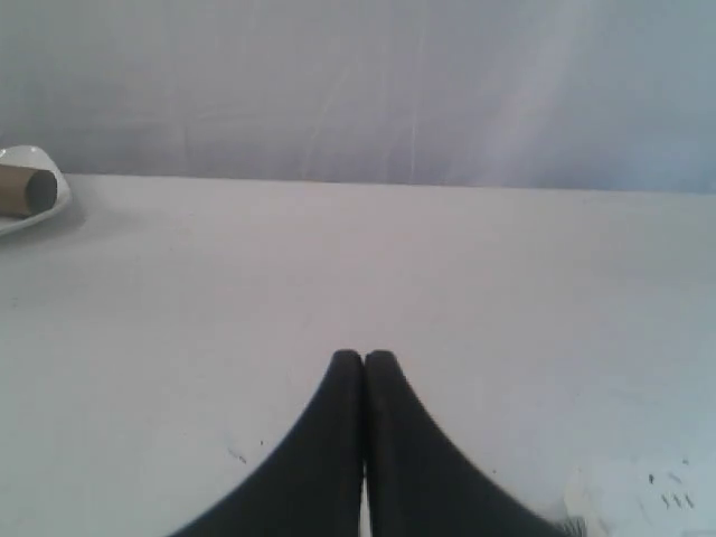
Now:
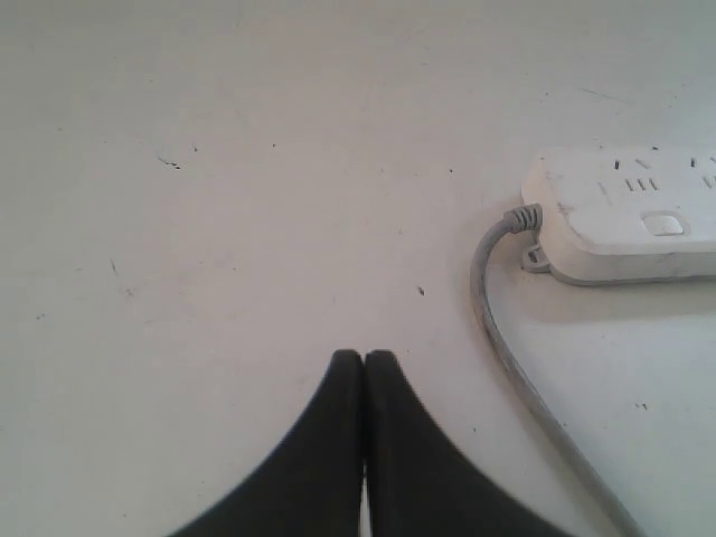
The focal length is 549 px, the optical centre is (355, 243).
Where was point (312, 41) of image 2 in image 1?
[366, 337]
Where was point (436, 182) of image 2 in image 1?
hidden
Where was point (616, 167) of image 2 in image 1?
[651, 481]
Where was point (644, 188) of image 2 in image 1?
[681, 505]
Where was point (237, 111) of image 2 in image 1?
[301, 404]
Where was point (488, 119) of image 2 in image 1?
[526, 417]
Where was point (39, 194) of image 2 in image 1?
[126, 487]
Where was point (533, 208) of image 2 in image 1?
[576, 522]
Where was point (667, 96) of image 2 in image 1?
[692, 398]
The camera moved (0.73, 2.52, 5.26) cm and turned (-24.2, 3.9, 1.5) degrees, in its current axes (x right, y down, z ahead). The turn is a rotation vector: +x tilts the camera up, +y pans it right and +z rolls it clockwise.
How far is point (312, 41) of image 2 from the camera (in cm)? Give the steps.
Same point in image 1: (366, 337)
Lens distortion: small
Without the rotation = (366, 337) rotated by (24.2, -3.9, -1.5) degrees = (327, 101)
Shift in y = 101 − 41 = 60 px
Pixels from centre = 101 − 243 = -142 px
Depth = (focal length × move down − pixels from centre × move ahead) / shift = (549 × 2.52 − (-142) × 5.26) / 60 = (1383.48 − (-746.92)) / 60 = 2130.4 / 60 = 35.5 cm
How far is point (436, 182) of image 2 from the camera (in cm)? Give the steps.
Same point in image 1: hidden, so can't triangulate
Depth by eye ≈ 28.9 cm
